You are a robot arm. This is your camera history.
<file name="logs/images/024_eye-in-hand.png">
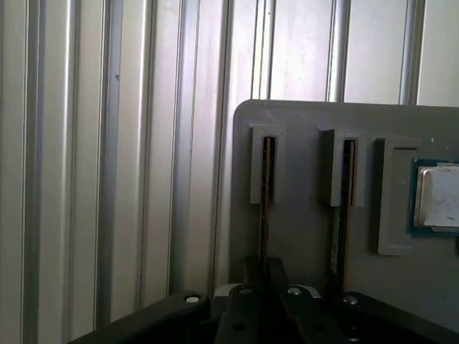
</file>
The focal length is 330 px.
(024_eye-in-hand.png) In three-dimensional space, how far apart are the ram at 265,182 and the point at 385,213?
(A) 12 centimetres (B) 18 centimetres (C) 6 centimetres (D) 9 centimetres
(C) 6 centimetres
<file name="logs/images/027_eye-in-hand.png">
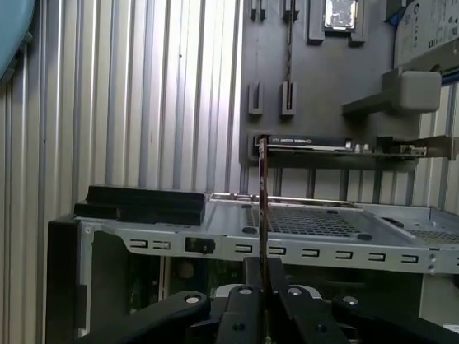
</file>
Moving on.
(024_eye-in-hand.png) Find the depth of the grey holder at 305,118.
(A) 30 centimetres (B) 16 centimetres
(B) 16 centimetres
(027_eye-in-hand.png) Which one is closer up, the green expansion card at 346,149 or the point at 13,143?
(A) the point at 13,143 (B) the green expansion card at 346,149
(B) the green expansion card at 346,149
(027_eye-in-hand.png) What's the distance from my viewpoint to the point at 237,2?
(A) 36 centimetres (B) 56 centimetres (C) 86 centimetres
(A) 36 centimetres
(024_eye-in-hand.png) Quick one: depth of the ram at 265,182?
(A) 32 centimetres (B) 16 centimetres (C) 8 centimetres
(B) 16 centimetres
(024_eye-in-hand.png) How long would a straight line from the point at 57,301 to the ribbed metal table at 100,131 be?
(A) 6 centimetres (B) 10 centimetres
(B) 10 centimetres
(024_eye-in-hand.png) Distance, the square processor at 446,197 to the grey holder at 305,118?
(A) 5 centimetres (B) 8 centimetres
(B) 8 centimetres
